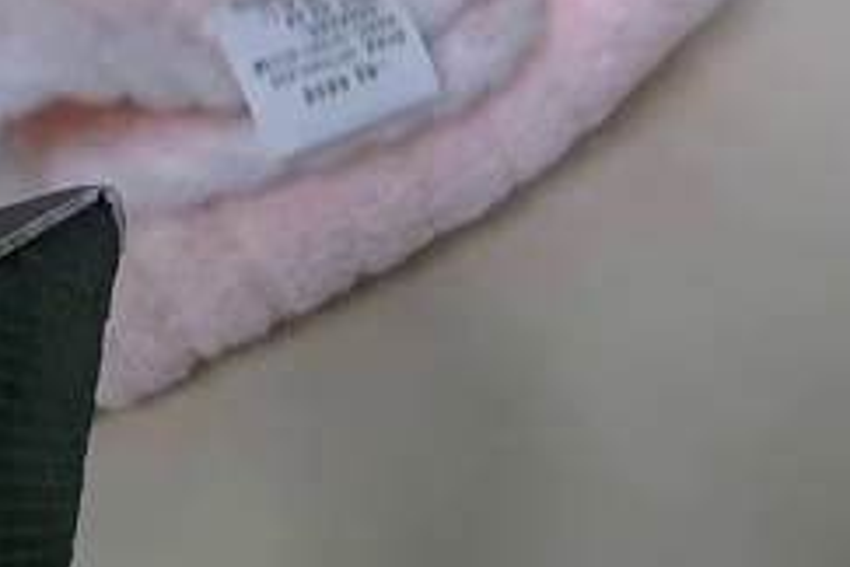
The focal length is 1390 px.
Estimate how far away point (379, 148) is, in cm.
18.5
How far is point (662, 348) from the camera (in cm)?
17.9
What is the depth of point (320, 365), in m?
0.174
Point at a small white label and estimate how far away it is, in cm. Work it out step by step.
Position in the image: (330, 57)
Edges: (244, 90), (411, 18)
Size in pixels = sqrt((411 - 244)^2 + (90 - 18)^2) = 182 px
Physical size ≈ 2.5 cm
Depth = focal length * physical size / size in pixels = 1390 * 2.5 / 182 = 19.1 cm
